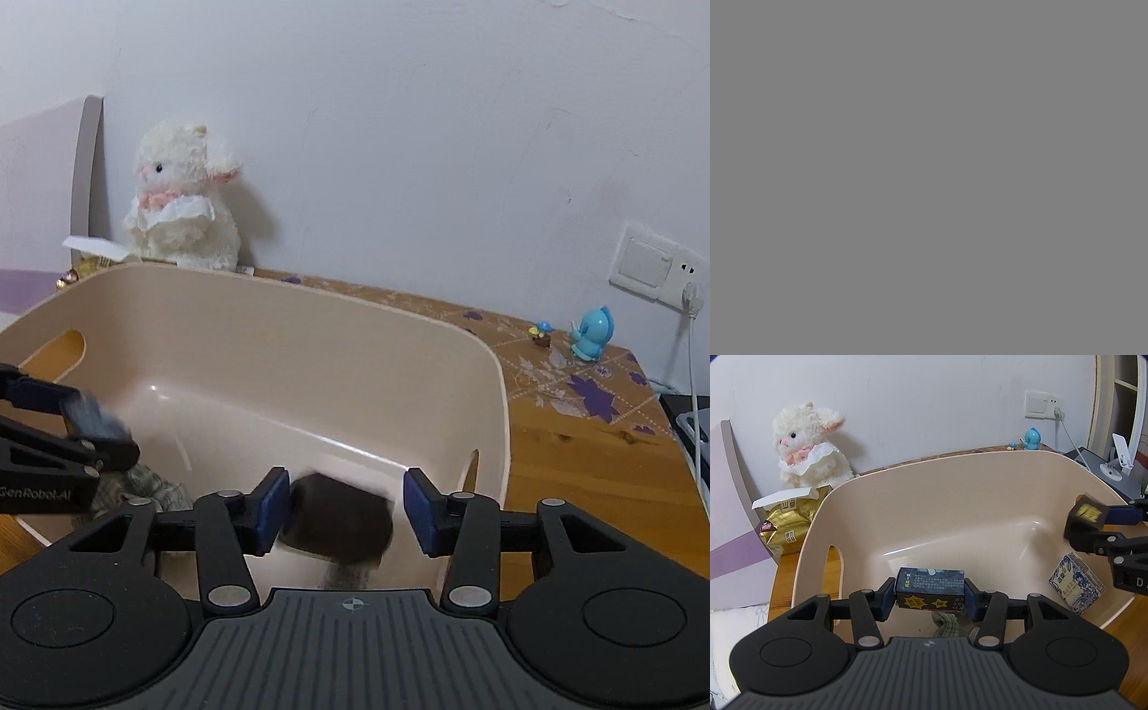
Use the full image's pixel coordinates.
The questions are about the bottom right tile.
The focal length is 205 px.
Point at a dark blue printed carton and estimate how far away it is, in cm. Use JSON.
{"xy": [931, 590], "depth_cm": 12.9}
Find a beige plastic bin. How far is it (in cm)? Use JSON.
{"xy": [956, 497], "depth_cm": 24.0}
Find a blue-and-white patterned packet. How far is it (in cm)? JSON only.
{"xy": [1077, 583], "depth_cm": 16.5}
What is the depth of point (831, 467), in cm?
32.4
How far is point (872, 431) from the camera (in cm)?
41.0
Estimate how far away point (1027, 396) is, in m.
0.428
